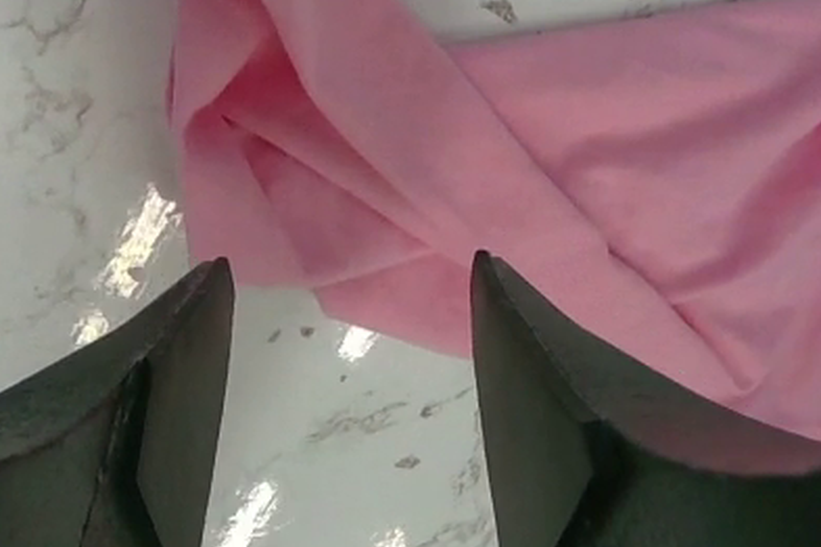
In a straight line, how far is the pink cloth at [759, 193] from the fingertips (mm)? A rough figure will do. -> About 220mm.
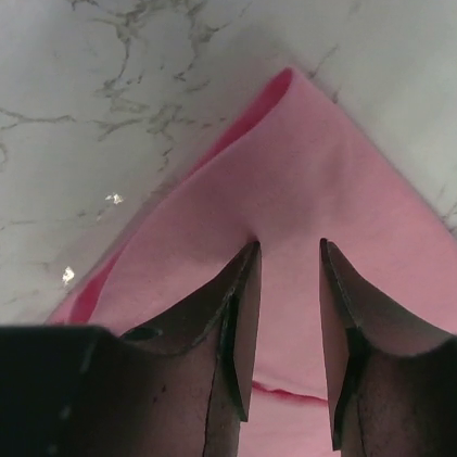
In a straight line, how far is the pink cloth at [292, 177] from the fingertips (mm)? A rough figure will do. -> About 27mm.
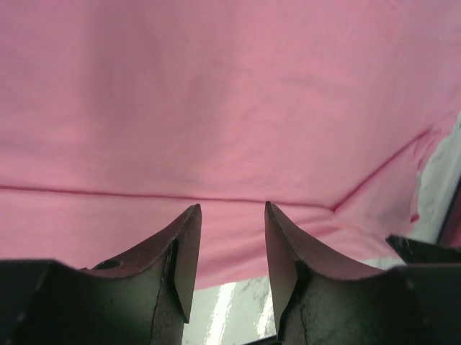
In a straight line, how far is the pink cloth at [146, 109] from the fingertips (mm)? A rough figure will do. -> About 122mm.
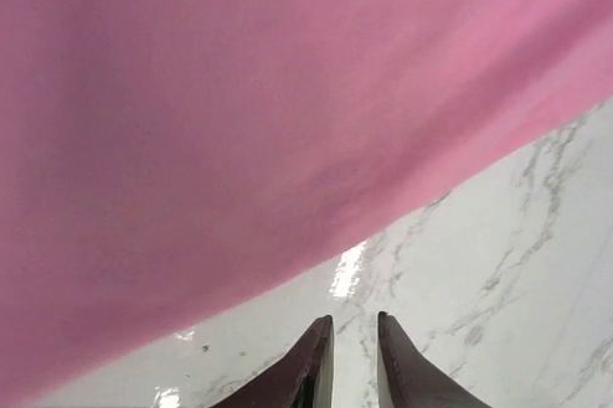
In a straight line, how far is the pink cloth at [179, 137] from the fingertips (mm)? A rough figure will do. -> About 74mm.
